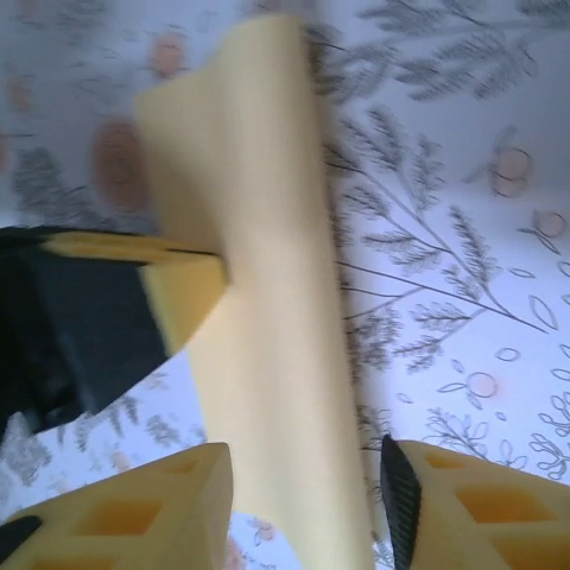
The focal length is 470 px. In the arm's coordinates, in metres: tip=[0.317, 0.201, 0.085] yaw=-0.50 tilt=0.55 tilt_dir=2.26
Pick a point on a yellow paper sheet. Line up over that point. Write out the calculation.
Yellow paper sheet: at (229, 133)
Spot straight below the gripper: (420, 341)
Gap right in the picture ≈ -0.071 m
Gap up in the picture ≈ 0.071 m
Picture right, in the arm's axes = (cos(yaw), sin(yaw)) = (cos(-0.50), sin(-0.50)) = (0.878, -0.479)
Picture up, in the arm's axes = (-sin(yaw), cos(yaw)) = (0.479, 0.878)
Move = gap right × picture right + gap up × picture up = -0.071 × (0.878, -0.479) + 0.071 × (0.479, 0.878) = (-0.028, 0.096) m
Goal = tip + move = (0.317, 0.201) + (-0.028, 0.096) = (0.289, 0.297) m
Distance to move = √((-0.028)² + 0.096²) = 0.100 m
Lined up to begin with (within 0.02 m)? 0.100 ≥ 0.02, so no
